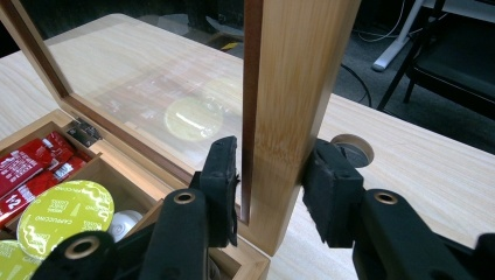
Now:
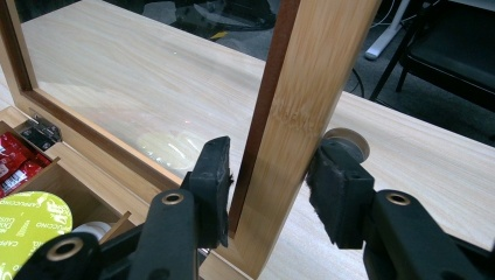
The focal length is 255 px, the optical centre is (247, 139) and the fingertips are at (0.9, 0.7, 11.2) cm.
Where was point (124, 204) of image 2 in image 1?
[158, 193]
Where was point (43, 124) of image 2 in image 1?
[86, 124]
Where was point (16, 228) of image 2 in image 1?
[70, 209]
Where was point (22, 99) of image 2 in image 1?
[64, 104]
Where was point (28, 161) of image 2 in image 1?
[74, 156]
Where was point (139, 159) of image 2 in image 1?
[164, 156]
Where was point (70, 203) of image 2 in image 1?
[112, 191]
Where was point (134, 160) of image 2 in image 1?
[160, 157]
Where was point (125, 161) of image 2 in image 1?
[152, 158]
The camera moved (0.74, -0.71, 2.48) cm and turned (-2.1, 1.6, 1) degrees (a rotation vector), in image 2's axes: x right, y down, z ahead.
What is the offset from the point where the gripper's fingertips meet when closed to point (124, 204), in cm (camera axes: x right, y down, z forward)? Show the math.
Match in image 1: (158, 193)
Lens distortion: small
Corrected for the turn = (158, 193) rotated by (2.1, -1.6, -1) degrees = (151, 185)
Parallax in x = 151 - 124 = 27 px
Pixels from centre = 151 - 247 = -96 px
Depth = (focal length * move right - pixels from centre * move ahead) / parallax = (255 * 0.74 - (-96) * 2.48) / 27 = (188.7 - (-238.08)) / 27 = 426.78 / 27 = 15.8 cm
Right of the camera = (x - centre x) * depth / focal length = (124 - 247) * 15.8 / 255 = -7.6 cm
Down from the camera = (y - centre y) * depth / focal length = (204 - 139) * 15.8 / 255 = 4.0 cm
Offset = (right, down, depth) - fingertips = (-7.6, 4.0, 15.8) - (0.9, 0.7, 11.2) = (-8.5, 3.3, 4.6) cm
Would closing now pinch that exact spot? no
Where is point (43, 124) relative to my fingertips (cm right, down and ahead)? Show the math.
Match in image 1: (86, 124)
Lens distortion: small
Corrected for the turn = (86, 124) rotated by (2.1, -1.6, -1) degrees = (75, 117)
Parallax in x = 75 - 43 = 32 px
Pixels from centre = 75 - 247 = -172 px
Depth = (focal length * move right - pixels from centre * move ahead) / parallax = (255 * 0.74 - (-172) * 2.48) / 32 = (188.7 - (-426.56)) / 32 = 615.26 / 32 = 19.2 cm
Right of the camera ~ -15.5 cm
Down from the camera ~ -1.2 cm
Offset = (right, down, depth) - fingertips = (-15.5, -1.2, 19.2) - (0.9, 0.7, 11.2) = (-16.4, -1.9, 8.0) cm
Would closing now pinch that exact spot? no
